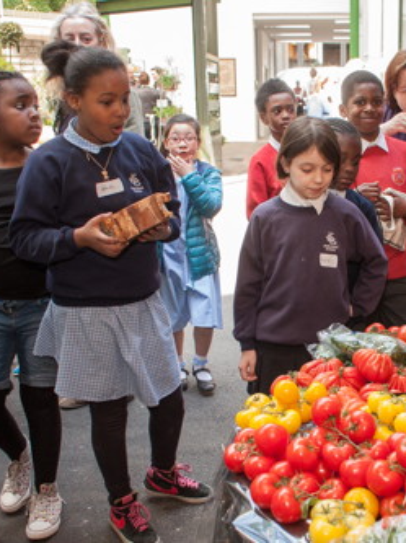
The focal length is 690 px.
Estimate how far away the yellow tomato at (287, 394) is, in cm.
197.1
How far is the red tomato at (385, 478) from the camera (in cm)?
153.4
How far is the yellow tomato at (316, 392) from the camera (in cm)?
196.1
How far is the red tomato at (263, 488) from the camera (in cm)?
163.4
